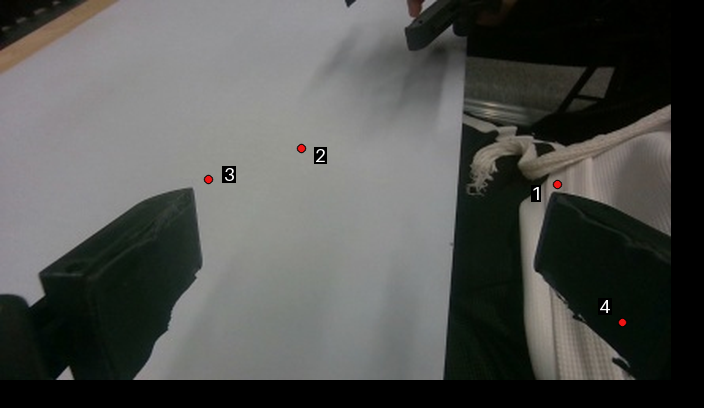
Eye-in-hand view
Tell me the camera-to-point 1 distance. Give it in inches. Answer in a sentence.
Seen from the camera, point 1 lies at a depth of 10.4 inches.
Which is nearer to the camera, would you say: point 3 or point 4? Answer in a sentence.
Of point 3 and point 4, the camera is closer to point 4.
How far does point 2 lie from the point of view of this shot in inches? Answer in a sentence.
Relative to the camera, point 2 sits at a depth of 11.6 inches.
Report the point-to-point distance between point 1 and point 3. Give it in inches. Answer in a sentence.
Taking depth into account, point 1 and point 3 are 10.8 inches apart.
